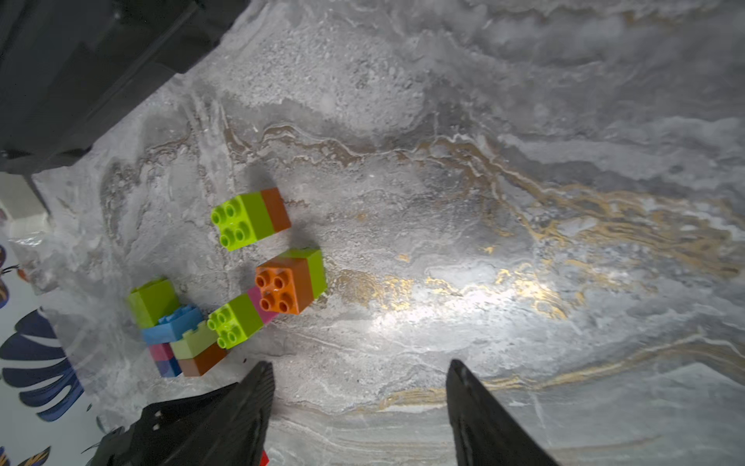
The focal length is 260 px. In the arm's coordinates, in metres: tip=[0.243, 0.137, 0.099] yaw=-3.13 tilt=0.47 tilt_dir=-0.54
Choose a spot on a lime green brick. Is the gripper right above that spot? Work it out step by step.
Lime green brick: pixel (234, 321)
Where the gripper would land: (417, 278)
Gap right in the image ≈ -0.139 m
Gap up in the image ≈ -0.045 m
Image right, in the arm's axes = (cos(yaw), sin(yaw)) = (cos(-3.13), sin(-3.13)) = (-1.000, -0.012)
Image up, in the arm's axes = (-sin(yaw), cos(yaw)) = (0.012, -1.000)
Move = gap right · image right + gap up · image up = -0.139 · (-1.000, -0.012) + (-0.045) · (0.012, -1.000) = (0.138, 0.047) m
Target = tip + move = (0.243, 0.137) + (0.138, 0.047) = (0.381, 0.184) m
Length of the move = √(0.138² + 0.047²) = 0.146 m
Lined up (within 0.02 m)? 0.146 ≥ 0.02, so no
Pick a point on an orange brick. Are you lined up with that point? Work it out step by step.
Orange brick: pixel (283, 274)
Where the gripper would land: (417, 278)
Gap right in the image ≈ -0.081 m
Gap up in the image ≈ 0.004 m
Image right, in the arm's axes = (cos(yaw), sin(yaw)) = (cos(-3.13), sin(-3.13)) = (-1.000, -0.012)
Image up, in the arm's axes = (-sin(yaw), cos(yaw)) = (0.012, -1.000)
Move = gap right · image right + gap up · image up = -0.081 · (-1.000, -0.012) + 0.004 · (0.012, -1.000) = (0.081, -0.003) m
Target = tip + move = (0.243, 0.137) + (0.081, -0.003) = (0.324, 0.134) m
Length of the move = √(0.081² + (-0.003)²) = 0.081 m
Lined up (within 0.02 m)? 0.081 ≥ 0.02, so no
